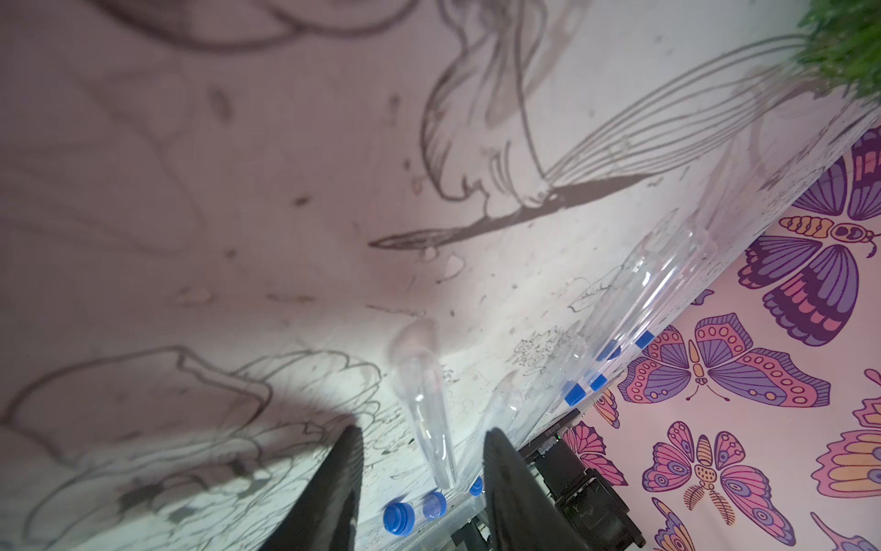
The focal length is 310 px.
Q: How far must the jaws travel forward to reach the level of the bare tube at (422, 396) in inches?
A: 0.5
